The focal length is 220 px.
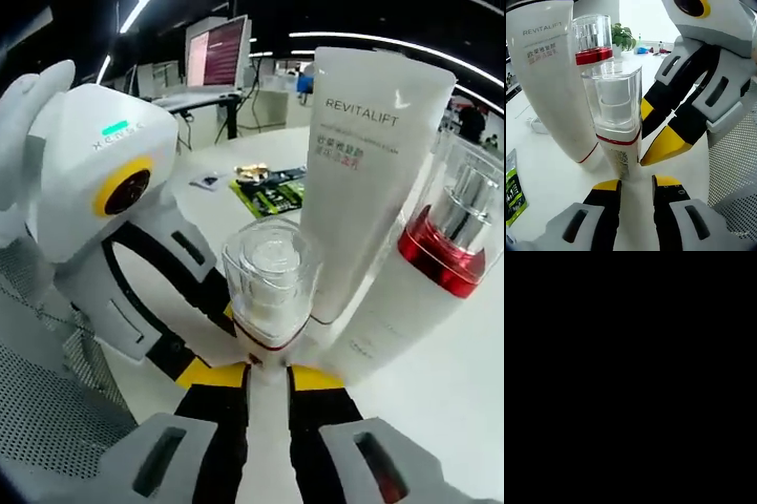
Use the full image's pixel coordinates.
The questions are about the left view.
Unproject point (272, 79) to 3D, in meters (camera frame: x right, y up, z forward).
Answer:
(0.231, 2.624, 2.604)

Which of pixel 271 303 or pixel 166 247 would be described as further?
pixel 166 247

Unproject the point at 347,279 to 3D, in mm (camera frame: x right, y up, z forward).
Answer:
(49, -14, 107)

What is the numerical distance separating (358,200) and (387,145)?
0.027 meters

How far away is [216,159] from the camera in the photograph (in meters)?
0.445

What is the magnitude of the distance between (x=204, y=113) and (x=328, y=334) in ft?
6.558

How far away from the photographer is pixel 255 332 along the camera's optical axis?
0.091 metres

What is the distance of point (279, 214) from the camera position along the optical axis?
0.939ft

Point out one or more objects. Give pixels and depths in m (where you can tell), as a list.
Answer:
- tall white tube (370,157): 0.071 m
- clear cap (268,278)
- red collar (443,247): 0.055 m

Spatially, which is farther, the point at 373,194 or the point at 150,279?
the point at 150,279

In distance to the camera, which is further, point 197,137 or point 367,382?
point 197,137

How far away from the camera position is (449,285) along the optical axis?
54 millimetres

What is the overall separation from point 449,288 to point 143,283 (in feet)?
0.795

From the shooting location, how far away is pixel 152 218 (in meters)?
0.121

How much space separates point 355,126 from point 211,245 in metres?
0.202

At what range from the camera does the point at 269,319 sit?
8.1 cm

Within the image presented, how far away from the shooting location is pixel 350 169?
0.080 metres

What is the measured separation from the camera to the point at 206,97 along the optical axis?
1.547ft
